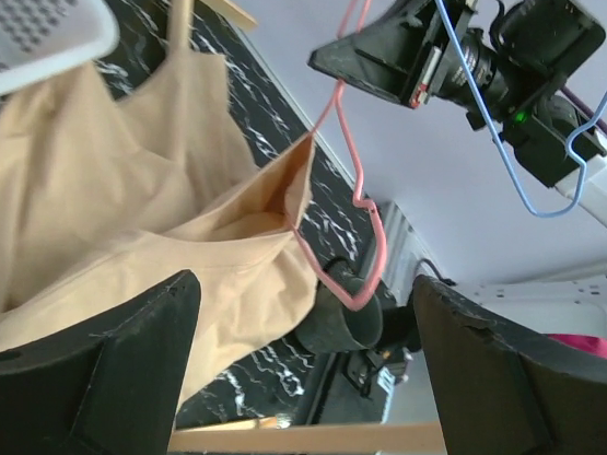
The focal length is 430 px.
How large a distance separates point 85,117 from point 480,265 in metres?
0.813

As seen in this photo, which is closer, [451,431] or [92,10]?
[451,431]

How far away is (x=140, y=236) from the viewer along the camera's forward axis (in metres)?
0.355

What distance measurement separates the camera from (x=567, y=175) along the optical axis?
0.395 meters

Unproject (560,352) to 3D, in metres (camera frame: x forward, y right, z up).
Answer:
(0.081, 0.050, -0.024)

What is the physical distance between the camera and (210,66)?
1.747 ft

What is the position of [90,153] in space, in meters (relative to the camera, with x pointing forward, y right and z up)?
(0.383, -0.191, 0.066)

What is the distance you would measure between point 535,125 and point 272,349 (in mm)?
376

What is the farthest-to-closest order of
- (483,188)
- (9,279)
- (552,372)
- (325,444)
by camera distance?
(483,188), (9,279), (325,444), (552,372)

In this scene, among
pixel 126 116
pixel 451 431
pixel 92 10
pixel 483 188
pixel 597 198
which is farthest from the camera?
pixel 483 188

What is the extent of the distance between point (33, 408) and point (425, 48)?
352 mm

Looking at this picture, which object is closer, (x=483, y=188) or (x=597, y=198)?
(x=597, y=198)

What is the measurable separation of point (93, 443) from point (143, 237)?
297mm

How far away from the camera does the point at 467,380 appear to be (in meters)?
0.101

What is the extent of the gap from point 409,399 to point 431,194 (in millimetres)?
392

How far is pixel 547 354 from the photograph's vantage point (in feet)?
0.260

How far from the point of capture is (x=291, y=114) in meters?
0.717

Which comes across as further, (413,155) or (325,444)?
(413,155)

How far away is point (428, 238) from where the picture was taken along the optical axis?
3.035 ft

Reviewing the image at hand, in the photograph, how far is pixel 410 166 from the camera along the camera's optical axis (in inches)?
32.73

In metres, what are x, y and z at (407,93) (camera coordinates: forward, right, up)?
(0.349, 0.086, 0.111)

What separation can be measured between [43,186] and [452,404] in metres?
0.362

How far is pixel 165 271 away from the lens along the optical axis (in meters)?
0.357
